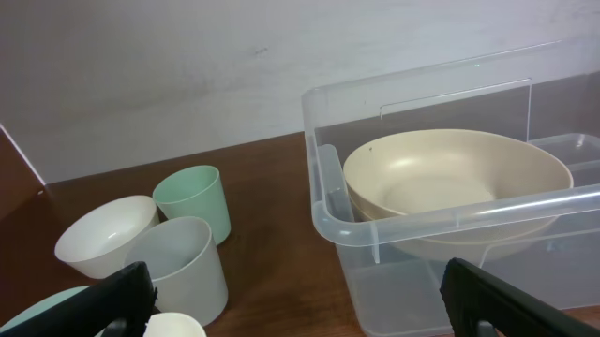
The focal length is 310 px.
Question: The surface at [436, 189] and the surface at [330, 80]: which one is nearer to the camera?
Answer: the surface at [436, 189]

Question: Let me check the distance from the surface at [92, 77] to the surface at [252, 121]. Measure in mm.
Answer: 299 mm

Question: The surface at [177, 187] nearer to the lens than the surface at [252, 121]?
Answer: yes

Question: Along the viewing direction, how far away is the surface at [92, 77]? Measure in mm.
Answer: 549 mm

